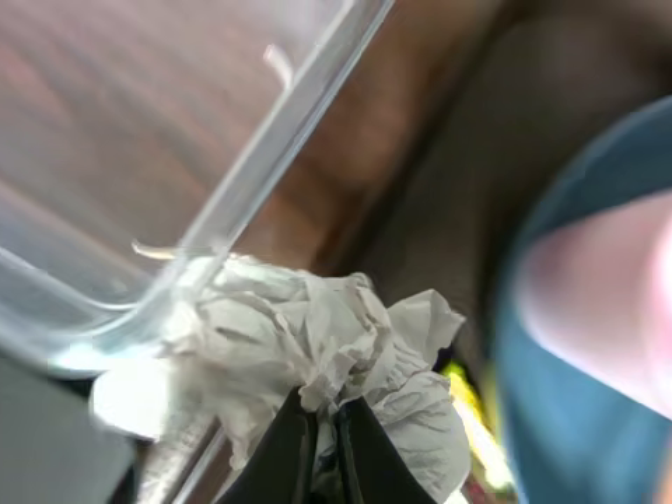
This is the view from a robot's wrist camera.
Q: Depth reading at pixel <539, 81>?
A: 207 millimetres
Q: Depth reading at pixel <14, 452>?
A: 173 millimetres
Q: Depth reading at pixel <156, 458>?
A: 180 millimetres
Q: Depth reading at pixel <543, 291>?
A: 166 millimetres
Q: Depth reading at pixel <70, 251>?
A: 178 millimetres
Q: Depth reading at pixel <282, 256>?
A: 190 millimetres
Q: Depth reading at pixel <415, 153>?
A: 198 millimetres
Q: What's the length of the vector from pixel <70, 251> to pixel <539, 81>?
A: 215 millimetres
